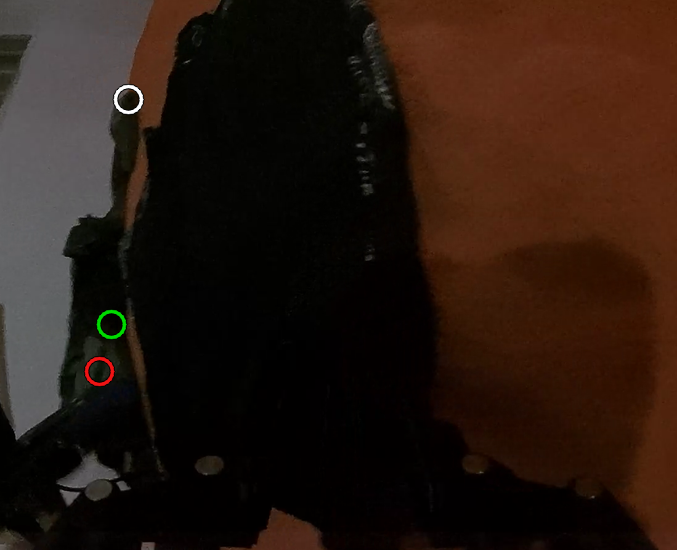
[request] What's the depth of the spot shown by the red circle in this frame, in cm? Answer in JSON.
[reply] {"answer_cm": 67.3}
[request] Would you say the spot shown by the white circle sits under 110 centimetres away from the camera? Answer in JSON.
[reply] {"answer": true}
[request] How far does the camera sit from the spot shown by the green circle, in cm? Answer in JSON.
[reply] {"answer_cm": 73.3}
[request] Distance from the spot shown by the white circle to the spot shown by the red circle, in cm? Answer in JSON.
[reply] {"answer_cm": 58.9}
